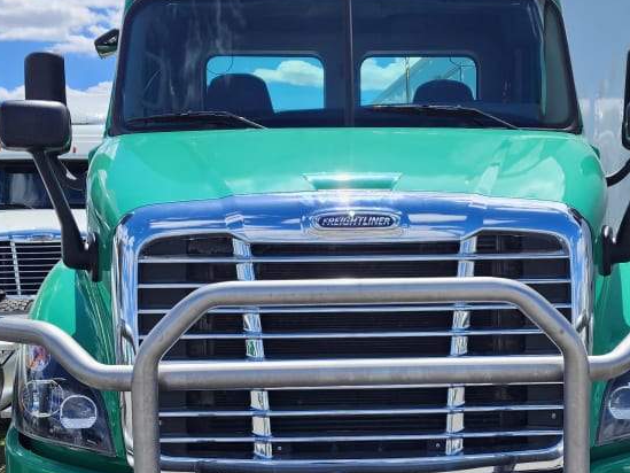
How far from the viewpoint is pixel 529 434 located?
2822mm

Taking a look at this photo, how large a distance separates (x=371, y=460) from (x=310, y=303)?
597 millimetres

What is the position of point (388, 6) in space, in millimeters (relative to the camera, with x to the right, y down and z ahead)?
(325, -1003, 4165)

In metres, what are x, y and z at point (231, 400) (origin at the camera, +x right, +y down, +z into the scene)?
(-0.25, 0.50, 2.86)

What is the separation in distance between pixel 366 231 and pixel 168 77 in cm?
161

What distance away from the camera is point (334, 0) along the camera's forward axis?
4183 mm

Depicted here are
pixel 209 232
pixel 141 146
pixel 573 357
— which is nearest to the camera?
pixel 573 357

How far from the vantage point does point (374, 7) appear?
4160 mm

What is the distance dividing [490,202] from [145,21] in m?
1.97

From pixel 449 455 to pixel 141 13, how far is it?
245 centimetres

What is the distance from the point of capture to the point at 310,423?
288cm

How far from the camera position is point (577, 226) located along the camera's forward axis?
2.96m

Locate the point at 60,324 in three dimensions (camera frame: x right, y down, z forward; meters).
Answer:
(-0.86, 0.30, 3.22)

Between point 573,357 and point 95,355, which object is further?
point 95,355

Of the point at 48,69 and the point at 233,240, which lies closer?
the point at 233,240

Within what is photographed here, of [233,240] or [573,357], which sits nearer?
[573,357]

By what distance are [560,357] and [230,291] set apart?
900 millimetres

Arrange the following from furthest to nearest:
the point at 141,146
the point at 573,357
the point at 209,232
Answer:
1. the point at 141,146
2. the point at 209,232
3. the point at 573,357

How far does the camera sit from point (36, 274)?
972 cm

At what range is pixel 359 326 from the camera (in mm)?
2904

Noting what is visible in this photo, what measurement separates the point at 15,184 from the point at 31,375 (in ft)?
27.3

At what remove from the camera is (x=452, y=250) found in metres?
2.92

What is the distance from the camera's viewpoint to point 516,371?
248 cm
